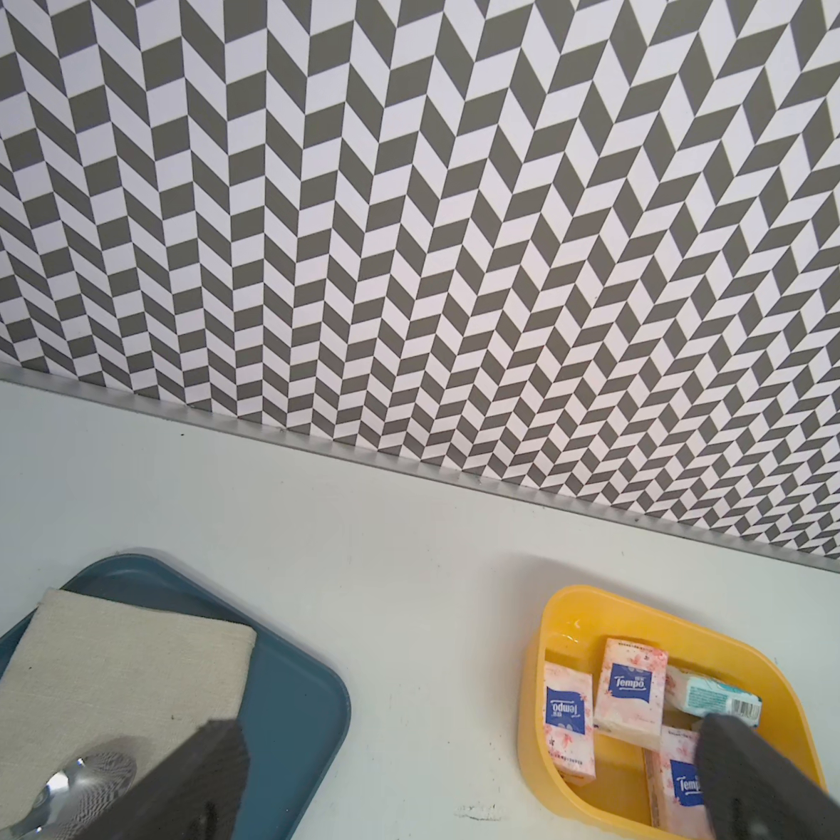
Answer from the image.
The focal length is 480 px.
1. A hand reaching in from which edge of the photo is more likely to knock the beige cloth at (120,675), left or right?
left
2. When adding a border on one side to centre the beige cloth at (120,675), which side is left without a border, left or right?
right
